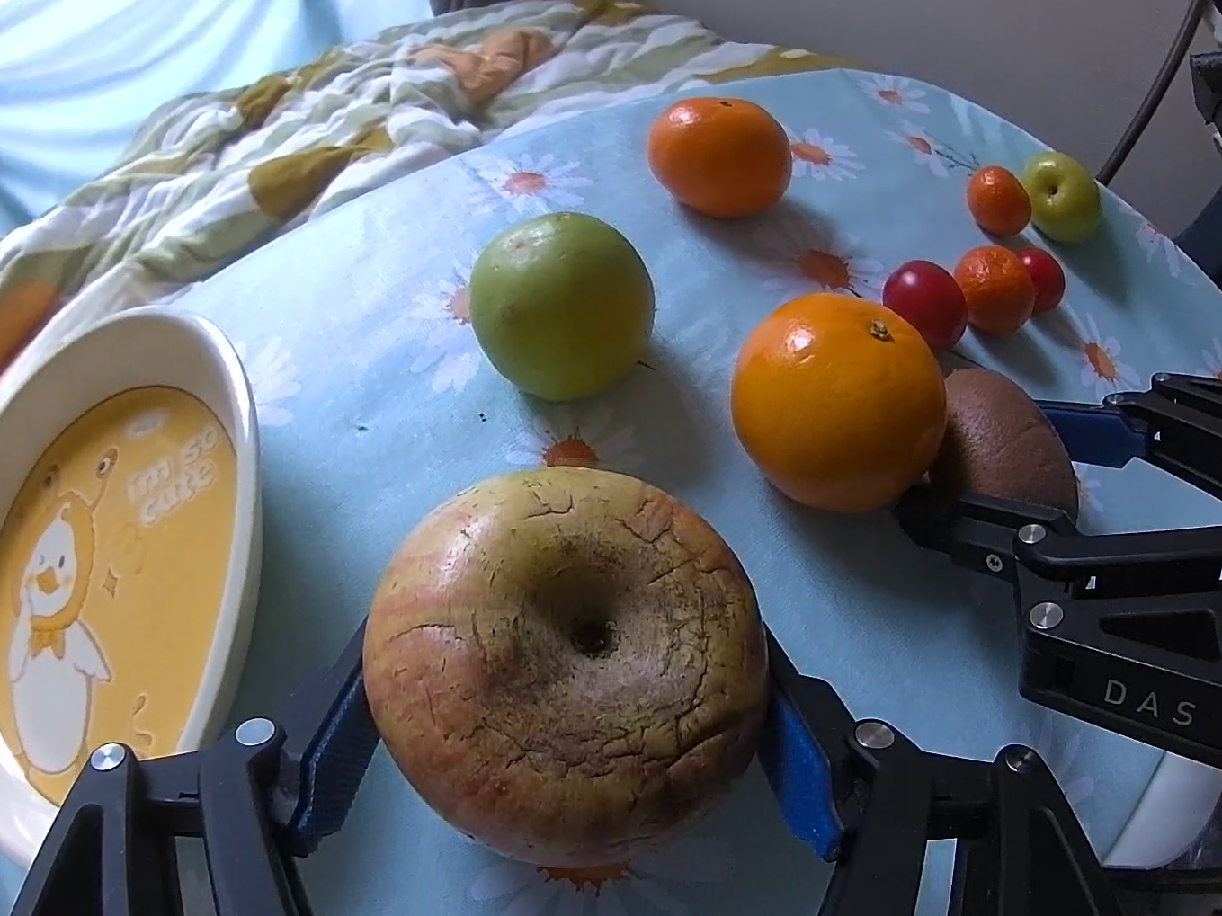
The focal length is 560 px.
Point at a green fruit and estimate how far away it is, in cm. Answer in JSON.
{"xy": [563, 300], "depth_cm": 13.2}
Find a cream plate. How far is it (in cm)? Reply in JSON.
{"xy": [99, 559], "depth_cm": 14.1}
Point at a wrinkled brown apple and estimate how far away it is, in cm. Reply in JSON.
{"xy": [563, 657], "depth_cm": 7.6}
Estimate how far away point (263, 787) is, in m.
0.060
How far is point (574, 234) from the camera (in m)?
0.136
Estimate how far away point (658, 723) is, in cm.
7.0
